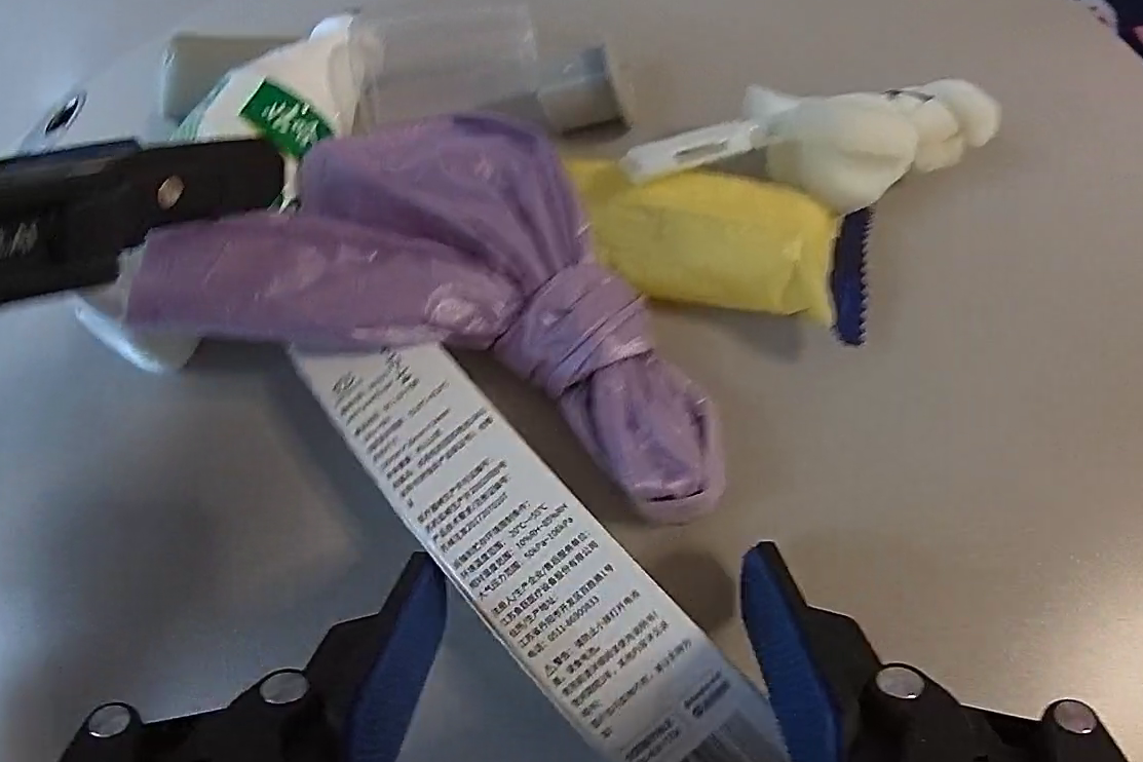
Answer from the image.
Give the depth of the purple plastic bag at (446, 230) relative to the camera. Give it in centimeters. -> I'd estimate 13.2 cm.
